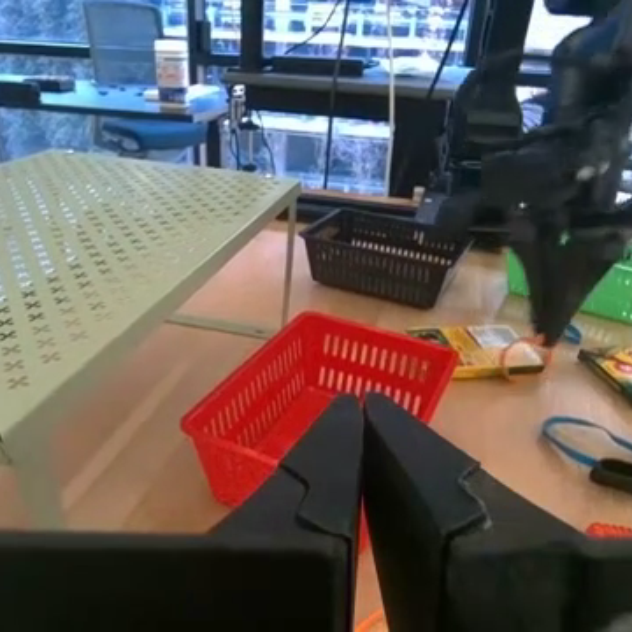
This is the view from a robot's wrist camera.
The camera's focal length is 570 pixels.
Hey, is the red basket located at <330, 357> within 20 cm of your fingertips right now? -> No.
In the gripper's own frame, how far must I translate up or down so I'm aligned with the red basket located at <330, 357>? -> 10.6 cm down.
